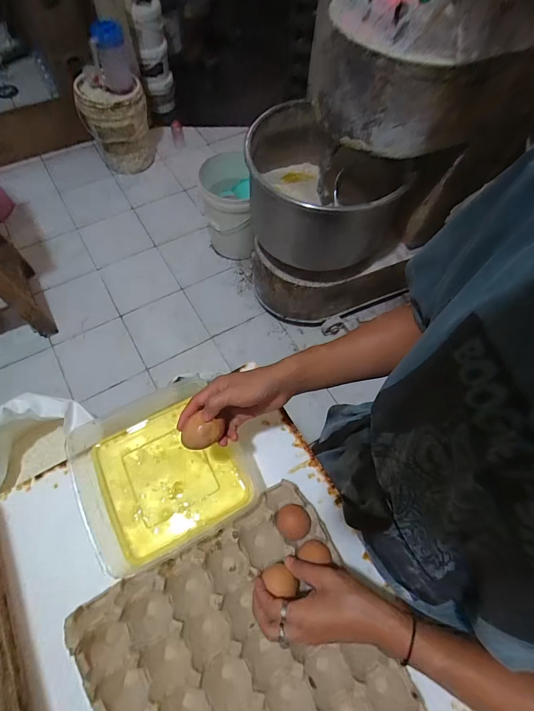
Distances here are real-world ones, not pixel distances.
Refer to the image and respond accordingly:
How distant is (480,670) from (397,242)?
4.025 ft

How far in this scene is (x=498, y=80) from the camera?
2.563ft

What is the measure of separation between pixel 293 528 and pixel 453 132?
978 millimetres

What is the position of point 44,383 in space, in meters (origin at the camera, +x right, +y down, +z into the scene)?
(-0.900, 0.115, 1.392)

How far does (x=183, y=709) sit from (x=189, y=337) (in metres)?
1.29

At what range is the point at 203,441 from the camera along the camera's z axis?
400 mm

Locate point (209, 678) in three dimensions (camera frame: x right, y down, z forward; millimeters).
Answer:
(-67, 379, 403)

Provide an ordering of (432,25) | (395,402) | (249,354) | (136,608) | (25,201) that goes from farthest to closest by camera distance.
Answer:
1. (25,201)
2. (249,354)
3. (432,25)
4. (136,608)
5. (395,402)

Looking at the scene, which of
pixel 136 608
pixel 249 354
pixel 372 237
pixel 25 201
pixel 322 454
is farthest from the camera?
pixel 25 201

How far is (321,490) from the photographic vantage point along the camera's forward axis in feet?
1.67

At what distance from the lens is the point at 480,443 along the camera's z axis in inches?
10.24

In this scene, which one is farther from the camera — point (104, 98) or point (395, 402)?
point (104, 98)

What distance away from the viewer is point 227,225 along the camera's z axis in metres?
1.41

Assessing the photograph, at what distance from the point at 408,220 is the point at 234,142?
1.26 meters

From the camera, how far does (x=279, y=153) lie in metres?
1.19

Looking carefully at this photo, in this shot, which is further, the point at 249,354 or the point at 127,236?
the point at 127,236

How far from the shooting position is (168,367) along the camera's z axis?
141.6cm

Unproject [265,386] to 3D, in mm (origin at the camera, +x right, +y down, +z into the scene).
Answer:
(-2, 36, 396)

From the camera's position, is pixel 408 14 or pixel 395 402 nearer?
pixel 395 402

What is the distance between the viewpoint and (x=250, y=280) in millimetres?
1598

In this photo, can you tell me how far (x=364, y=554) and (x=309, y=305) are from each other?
3.247 feet

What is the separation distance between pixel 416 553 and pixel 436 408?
16.1 centimetres

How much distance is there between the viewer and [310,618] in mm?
345
